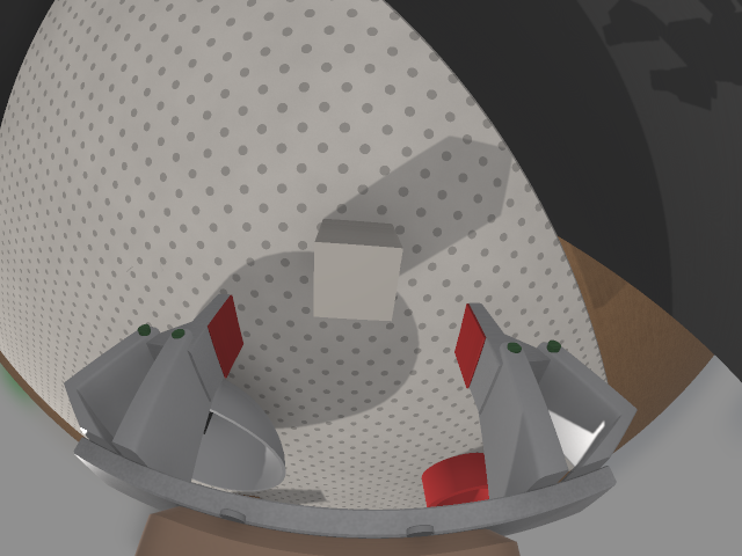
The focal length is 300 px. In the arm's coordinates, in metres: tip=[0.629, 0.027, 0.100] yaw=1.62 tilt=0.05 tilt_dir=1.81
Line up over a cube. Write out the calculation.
Cube: pixel (356, 270)
Where the gripper would land: (348, 280)
Offset right in the picture ≈ 0.003 m
Offset up in the picture ≈ 0.005 m
Picture right, in the arm's axes = (cos(yaw), sin(yaw)) = (cos(1.62), sin(1.62)) = (-0.049, 0.999)
Picture up, in the arm's axes = (-sin(yaw), cos(yaw)) = (-0.999, -0.049)
Move = offset right × picture right + offset up × picture up = 0.003 × (-0.049, 0.999) + 0.005 × (-0.999, -0.049) = (-0.005, 0.003) m
New position = tip + move = (0.629, 0.027) + (-0.005, 0.003) = (0.624, 0.030) m
Length of the move = √((-0.005)² + 0.003²) = 0.006 m
Lined up to begin with (within 0.02 m)? 0.006 < 0.02, so yes
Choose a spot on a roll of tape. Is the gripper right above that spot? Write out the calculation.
Roll of tape: pixel (456, 481)
Where the gripper would land: (348, 280)
Offset right in the picture ≈ 0.118 m
Offset up in the picture ≈ -0.262 m
Picture right, in the arm's axes = (cos(yaw), sin(yaw)) = (cos(1.62), sin(1.62)) = (-0.049, 0.999)
Picture up, in the arm's axes = (-sin(yaw), cos(yaw)) = (-0.999, -0.049)
Move = offset right × picture right + offset up × picture up = 0.118 × (-0.049, 0.999) + (-0.262) × (-0.999, -0.049) = (0.256, 0.131) m
New position = tip + move = (0.629, 0.027) + (0.256, 0.131) = (0.885, 0.158) m
Length of the move = √(0.256² + 0.131²) = 0.288 m
Lined up (within 0.02 m)? 0.288 ≥ 0.02, so no
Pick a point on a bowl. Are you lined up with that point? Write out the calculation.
Bowl: pixel (237, 448)
Where the gripper would land: (348, 280)
Offset right in the picture ≈ -0.118 m
Offset up in the picture ≈ -0.207 m
Picture right, in the arm's axes = (cos(yaw), sin(yaw)) = (cos(1.62), sin(1.62)) = (-0.049, 0.999)
Picture up, in the arm's axes = (-sin(yaw), cos(yaw)) = (-0.999, -0.049)
Move = offset right × picture right + offset up × picture up = -0.118 × (-0.049, 0.999) + (-0.207) × (-0.999, -0.049) = (0.213, -0.108) m
New position = tip + move = (0.629, 0.027) + (0.213, -0.108) = (0.842, -0.081) m
Length of the move = √(0.213² + (-0.108)²) = 0.239 m
Lined up (within 0.02 m)? 0.239 ≥ 0.02, so no
